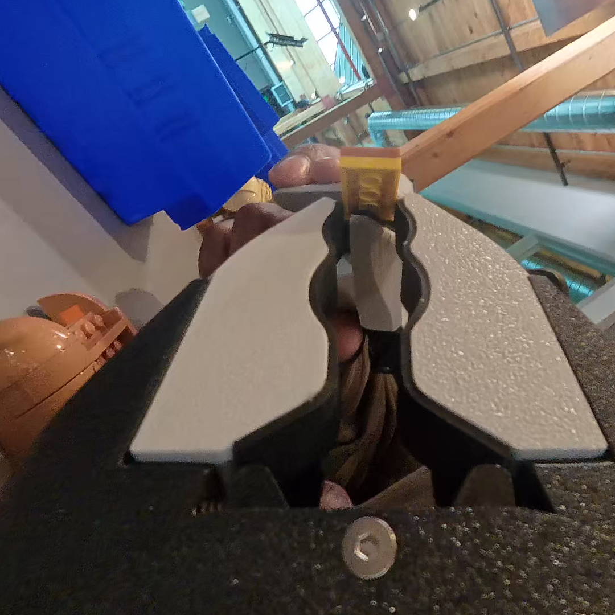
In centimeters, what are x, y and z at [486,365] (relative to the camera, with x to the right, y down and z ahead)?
(3.0, 0.9, 7.5)

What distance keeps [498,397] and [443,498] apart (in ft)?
0.880

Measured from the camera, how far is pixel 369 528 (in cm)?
5.6

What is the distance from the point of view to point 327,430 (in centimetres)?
7.8

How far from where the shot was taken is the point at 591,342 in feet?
0.248

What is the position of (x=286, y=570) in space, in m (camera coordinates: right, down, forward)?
(-0.001, 0.027, 0.054)

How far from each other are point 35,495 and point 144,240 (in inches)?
10.98

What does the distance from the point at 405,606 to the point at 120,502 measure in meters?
0.037

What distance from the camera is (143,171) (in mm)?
288

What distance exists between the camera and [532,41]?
310.3 centimetres

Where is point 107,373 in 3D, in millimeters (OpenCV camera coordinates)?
(-31, 9, 83)

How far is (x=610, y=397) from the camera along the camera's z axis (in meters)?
0.067

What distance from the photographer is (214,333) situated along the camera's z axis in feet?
0.285

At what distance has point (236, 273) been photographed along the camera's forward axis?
0.100 meters

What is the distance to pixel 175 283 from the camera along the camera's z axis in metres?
0.334
